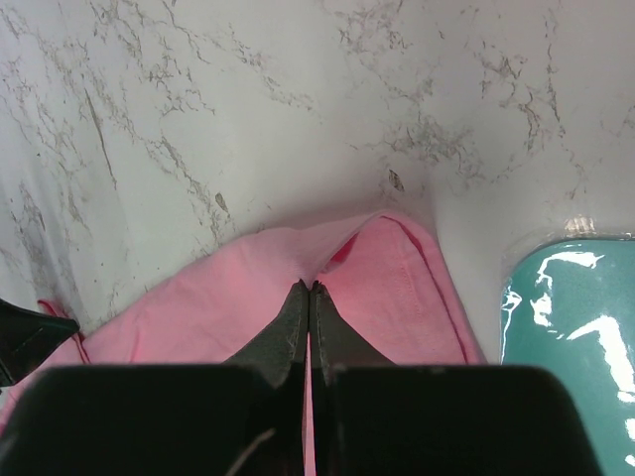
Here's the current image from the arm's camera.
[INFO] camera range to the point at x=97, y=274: 14.5 in
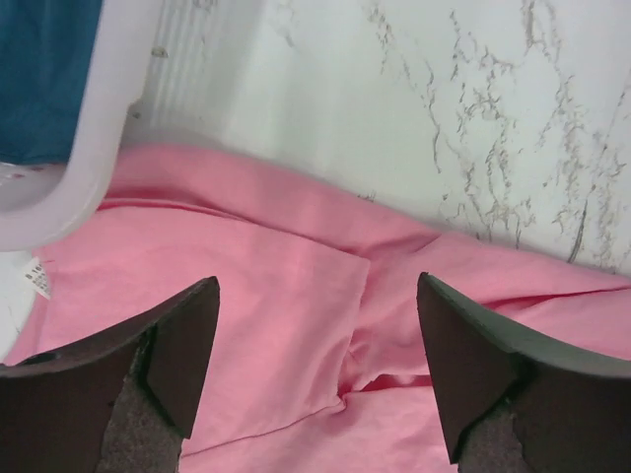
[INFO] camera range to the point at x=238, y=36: 8.9 in
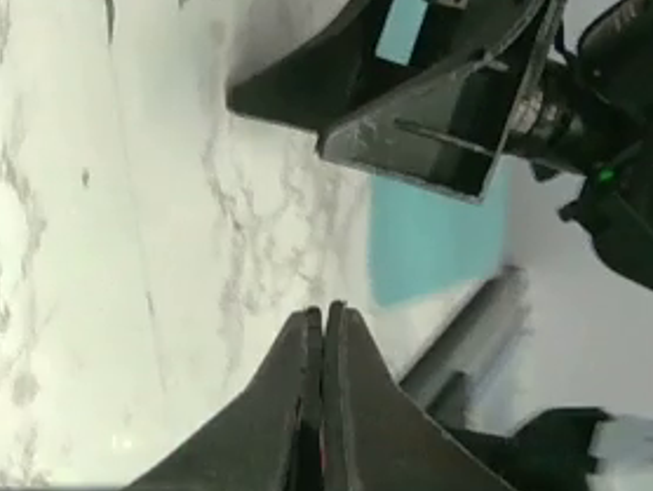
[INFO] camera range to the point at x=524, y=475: 26.0 in
